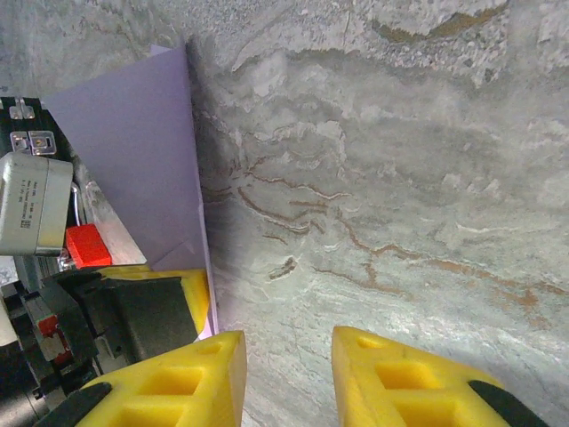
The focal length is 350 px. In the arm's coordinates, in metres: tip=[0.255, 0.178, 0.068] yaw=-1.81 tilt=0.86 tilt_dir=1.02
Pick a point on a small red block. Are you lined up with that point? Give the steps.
Small red block: pixel (87, 249)
Going straight down, the gripper lands at: (396, 286)
Error right in the picture: about -0.360 m
Error up in the picture: about -0.061 m, ignoring height (the point only appears above the landing spot because of the viewpoint)
Picture right, in the arm's axes = (cos(yaw), sin(yaw)) = (cos(-1.81), sin(-1.81)) = (-0.237, -0.972)
Picture up, in the arm's axes = (-sin(yaw), cos(yaw)) = (0.972, -0.237)
Move = error right * picture right + error up * picture up = -0.360 * (-0.237, -0.972) + (-0.061) * (0.972, -0.237) = (0.026, 0.364) m
Goal = tip + move = (0.255, 0.178) + (0.026, 0.364) = (0.281, 0.542) m
Length of the move = sqrt(0.026^2 + 0.364^2) = 0.365 m
Lined up (within 0.02 m)? 0.365 >= 0.02, so no
